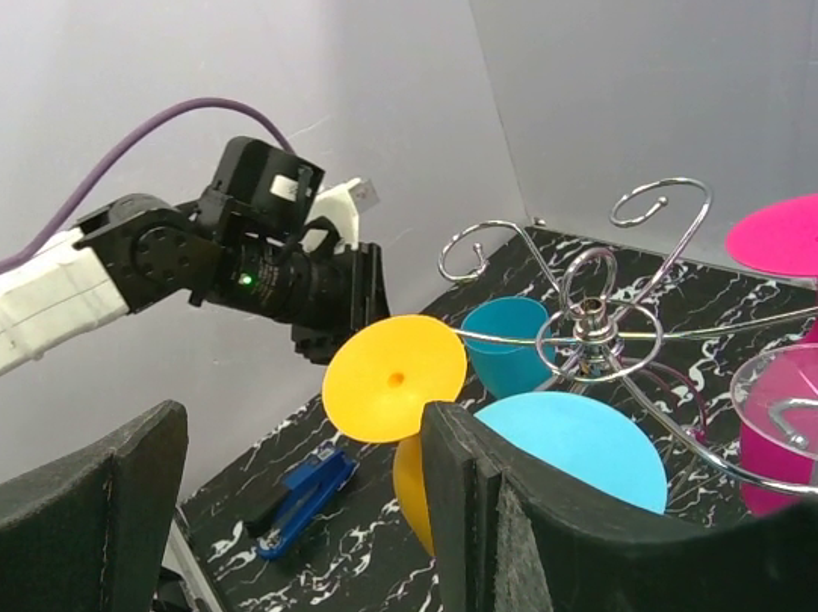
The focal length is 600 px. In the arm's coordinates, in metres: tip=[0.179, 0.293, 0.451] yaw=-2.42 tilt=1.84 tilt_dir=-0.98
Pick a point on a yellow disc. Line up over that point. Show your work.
Yellow disc: pixel (405, 361)
Spot straight below the gripper: below the picture
Error right in the picture ≈ 0.012 m
Error up in the picture ≈ 0.128 m
Picture right, in the arm's axes = (cos(yaw), sin(yaw)) = (cos(-2.42), sin(-2.42)) = (-0.751, -0.661)
Picture up, in the arm's axes = (-sin(yaw), cos(yaw)) = (0.661, -0.751)
Move = error right · picture right + error up · picture up = 0.012 · (-0.751, -0.661) + 0.128 · (0.661, -0.751) = (0.076, -0.104) m
Target = tip + move = (0.179, 0.293) + (0.076, -0.104) = (0.255, 0.189) m
Length of the move = √(0.076² + (-0.104)²) = 0.129 m
Lined up to begin with (within 0.02 m)? 0.129 ≥ 0.02, so no
